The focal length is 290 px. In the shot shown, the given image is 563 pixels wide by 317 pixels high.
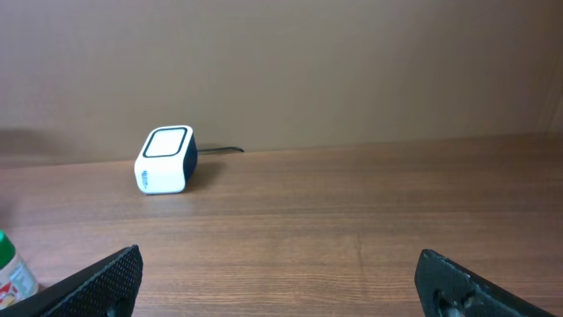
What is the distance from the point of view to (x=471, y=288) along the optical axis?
0.223ft

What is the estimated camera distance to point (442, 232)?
0.361 meters

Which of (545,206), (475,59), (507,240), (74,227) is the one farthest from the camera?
(475,59)

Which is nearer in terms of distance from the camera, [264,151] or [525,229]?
[525,229]

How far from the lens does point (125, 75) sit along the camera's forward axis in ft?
1.914

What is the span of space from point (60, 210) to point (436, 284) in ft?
1.960

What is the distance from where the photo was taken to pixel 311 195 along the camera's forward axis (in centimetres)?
46.2

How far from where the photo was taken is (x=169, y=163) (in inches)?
19.32

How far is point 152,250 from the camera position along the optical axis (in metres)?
0.380

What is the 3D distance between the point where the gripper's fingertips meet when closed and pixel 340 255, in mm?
270

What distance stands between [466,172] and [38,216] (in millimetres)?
736

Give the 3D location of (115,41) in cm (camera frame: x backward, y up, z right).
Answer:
(-55.3, 22.6, -31.9)

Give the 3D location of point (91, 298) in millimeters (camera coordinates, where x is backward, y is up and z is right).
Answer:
(-70, -35, -47)

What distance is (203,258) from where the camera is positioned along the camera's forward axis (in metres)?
0.357

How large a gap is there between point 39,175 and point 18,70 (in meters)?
0.226

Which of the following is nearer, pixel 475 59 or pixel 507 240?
pixel 507 240

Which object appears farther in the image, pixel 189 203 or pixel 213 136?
pixel 213 136

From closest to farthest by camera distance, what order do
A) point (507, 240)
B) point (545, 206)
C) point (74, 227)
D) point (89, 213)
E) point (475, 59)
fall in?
point (507, 240) → point (545, 206) → point (74, 227) → point (89, 213) → point (475, 59)

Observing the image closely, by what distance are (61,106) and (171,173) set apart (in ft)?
1.151

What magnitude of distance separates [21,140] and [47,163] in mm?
74

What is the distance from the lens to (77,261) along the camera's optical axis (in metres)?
0.372

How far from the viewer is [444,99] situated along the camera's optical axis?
1.855 ft

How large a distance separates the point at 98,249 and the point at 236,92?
363 millimetres

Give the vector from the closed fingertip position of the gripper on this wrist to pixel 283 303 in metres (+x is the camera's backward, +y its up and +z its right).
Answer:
(-0.195, -0.114, 0.005)

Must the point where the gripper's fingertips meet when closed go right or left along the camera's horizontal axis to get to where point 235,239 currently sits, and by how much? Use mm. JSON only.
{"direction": "left", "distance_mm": 58}

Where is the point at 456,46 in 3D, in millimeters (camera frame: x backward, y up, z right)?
(-519, 204, 327)

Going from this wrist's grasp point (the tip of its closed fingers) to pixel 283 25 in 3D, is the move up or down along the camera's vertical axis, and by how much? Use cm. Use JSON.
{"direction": "up", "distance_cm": 27.5}
